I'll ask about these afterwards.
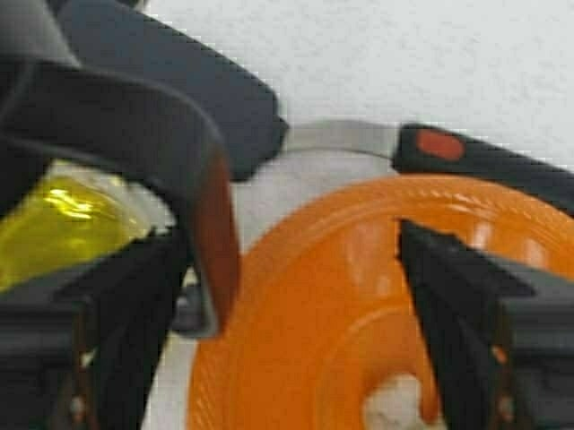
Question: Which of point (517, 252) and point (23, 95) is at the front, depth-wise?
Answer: Point (23, 95)

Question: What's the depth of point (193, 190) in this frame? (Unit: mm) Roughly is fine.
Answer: 103 millimetres

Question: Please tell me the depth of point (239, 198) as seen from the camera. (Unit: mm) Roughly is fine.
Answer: 260 millimetres

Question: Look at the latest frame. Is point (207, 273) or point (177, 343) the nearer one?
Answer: Point (207, 273)

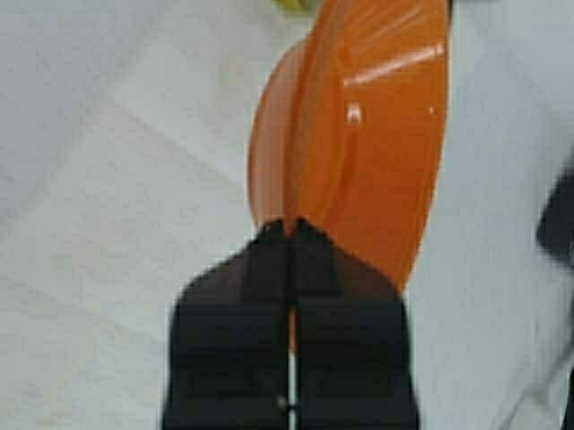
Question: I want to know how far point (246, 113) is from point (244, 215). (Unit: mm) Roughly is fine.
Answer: 82 millimetres

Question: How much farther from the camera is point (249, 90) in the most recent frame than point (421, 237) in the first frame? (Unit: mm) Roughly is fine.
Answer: 319 millimetres

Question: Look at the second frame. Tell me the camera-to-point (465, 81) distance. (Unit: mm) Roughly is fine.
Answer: 580 millimetres

